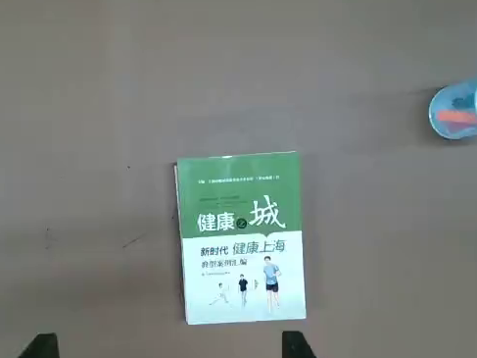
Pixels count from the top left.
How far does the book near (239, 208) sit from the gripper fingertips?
It's 39.5 cm.
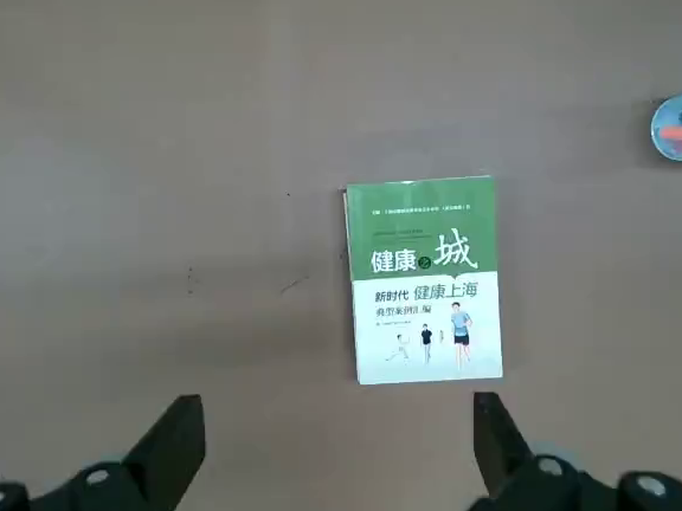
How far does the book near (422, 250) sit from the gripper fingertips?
It's 39.5 cm.
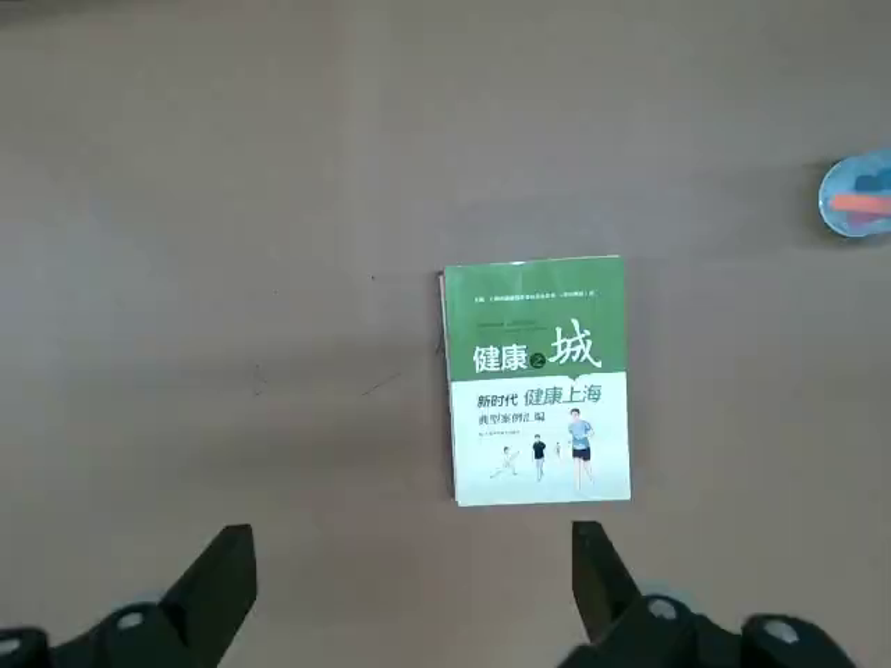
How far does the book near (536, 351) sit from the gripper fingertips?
It's 38.5 cm.
